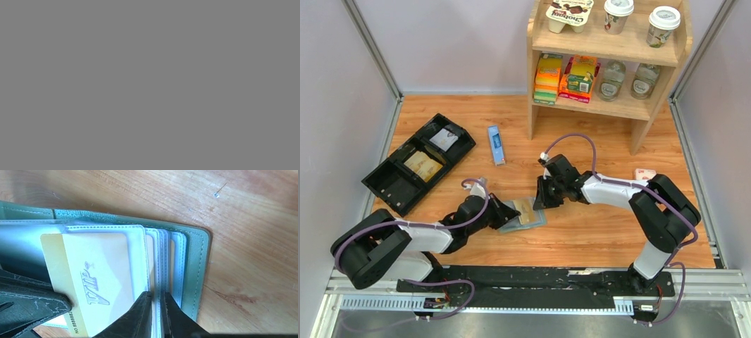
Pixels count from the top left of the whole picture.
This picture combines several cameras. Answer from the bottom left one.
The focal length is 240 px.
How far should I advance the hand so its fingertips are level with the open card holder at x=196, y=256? Roughly 0.4 in ahead of the tips.
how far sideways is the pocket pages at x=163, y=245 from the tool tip 0.4 in right, approximately.
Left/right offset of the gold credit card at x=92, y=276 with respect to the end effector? For the gold credit card at x=92, y=276: 1.4 in left.
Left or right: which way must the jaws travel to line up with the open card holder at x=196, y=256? Right.
